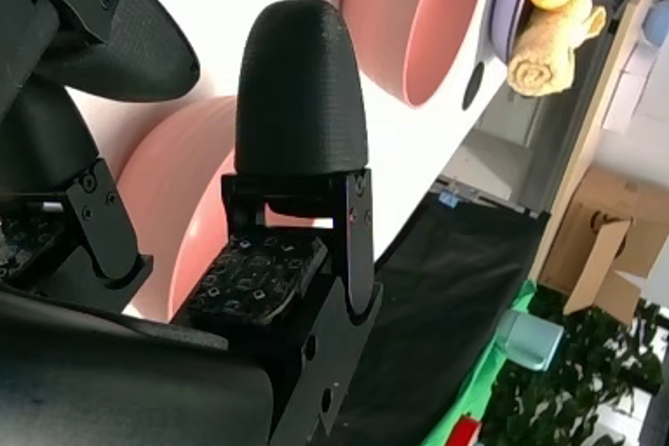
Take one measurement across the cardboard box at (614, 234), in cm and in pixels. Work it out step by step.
True size ≈ 42.5 cm
Opposite edges: (578, 308), (640, 184)
Apparent size = √((640 - 578)² + (308 - 184)²) = 139 px
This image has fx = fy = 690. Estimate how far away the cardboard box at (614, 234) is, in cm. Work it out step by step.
Distance from the camera = focal length × true size / apparent size = 690 × 42.5 / 139 = 211.0 cm
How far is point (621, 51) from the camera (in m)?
1.643
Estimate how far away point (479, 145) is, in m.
1.896
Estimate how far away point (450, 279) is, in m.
1.083
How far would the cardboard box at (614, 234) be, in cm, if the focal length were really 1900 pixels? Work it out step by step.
Distance from the camera = focal length × true size / apparent size = 1900 × 42.5 / 139 = 580.9 cm
